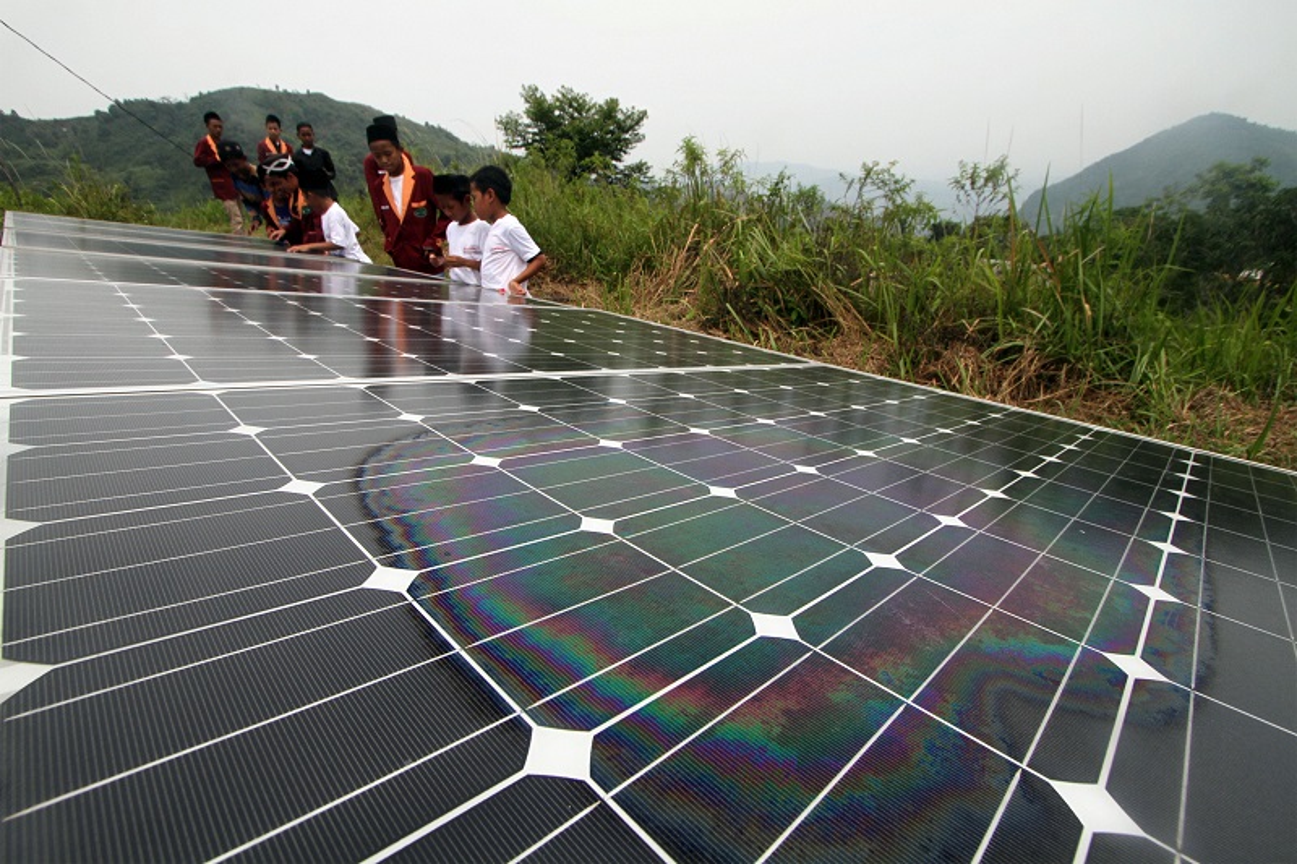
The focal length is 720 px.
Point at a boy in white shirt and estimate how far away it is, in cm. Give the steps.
Location: (503, 235)
Endpoints: (487, 166), (519, 295)
Apparent size = sqrt((519 - 487)^2 + (295 - 166)^2) = 133 px
Actual size ≈ 80.3 cm
Distance = focal length * actual size / apparent size = 720 * 80.3 / 133 = 434.7 cm
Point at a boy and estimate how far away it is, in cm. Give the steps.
Location: (402, 203)
Endpoints: (378, 124), (423, 273)
Apparent size = sqrt((423 - 378)^2 + (273 - 124)^2) = 156 px
Actual size ≈ 104.4 cm
Distance = focal length * actual size / apparent size = 720 * 104.4 / 156 = 481.8 cm
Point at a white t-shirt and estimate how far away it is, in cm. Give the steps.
Location: (506, 253)
Endpoints: (495, 289), (516, 216)
Apparent size = sqrt((516 - 495)^2 + (289 - 216)^2) = 76 px
Actual size ≈ 46.5 cm
Distance = focal length * actual size / apparent size = 720 * 46.5 / 76 = 440.5 cm
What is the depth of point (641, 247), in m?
5.15
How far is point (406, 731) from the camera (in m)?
1.23
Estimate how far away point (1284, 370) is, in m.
3.20
